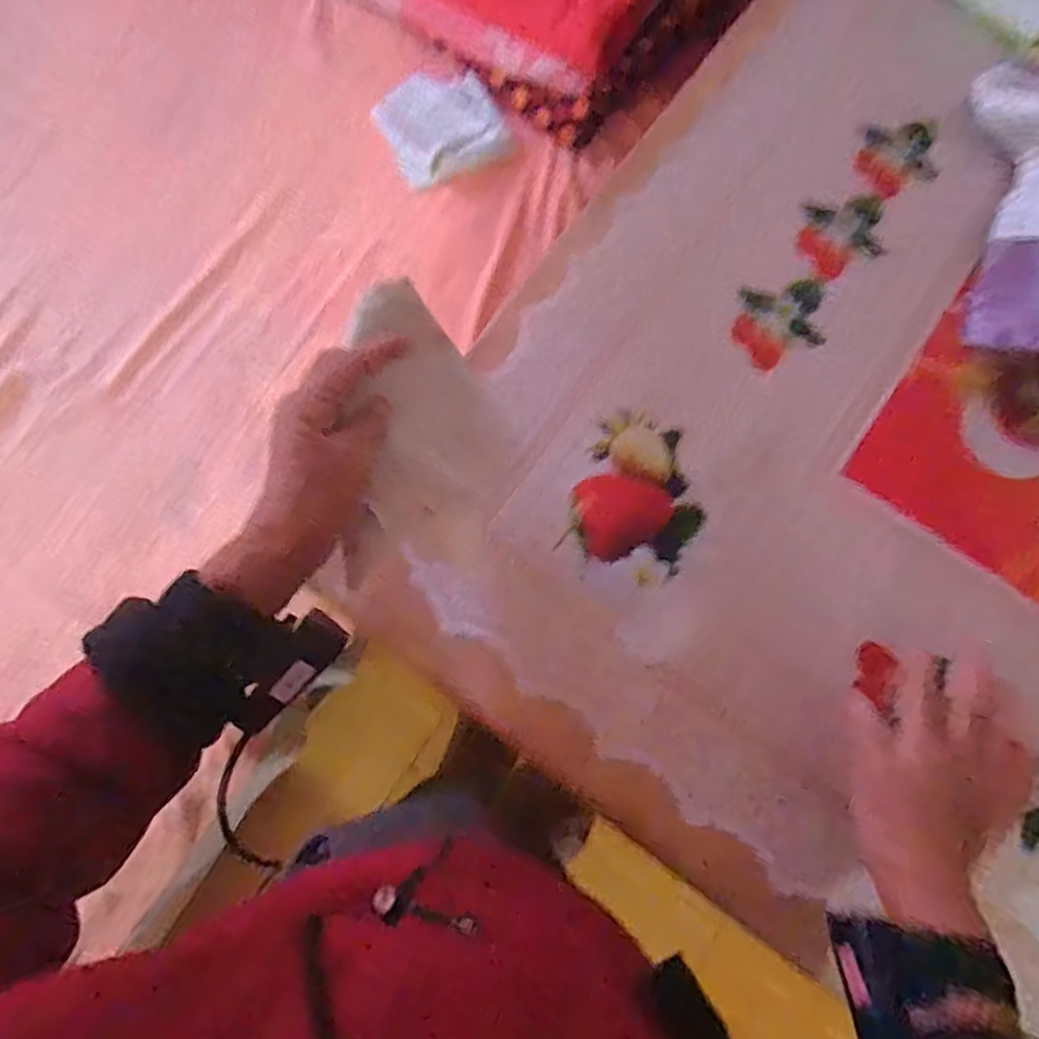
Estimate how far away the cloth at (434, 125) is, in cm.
87.8
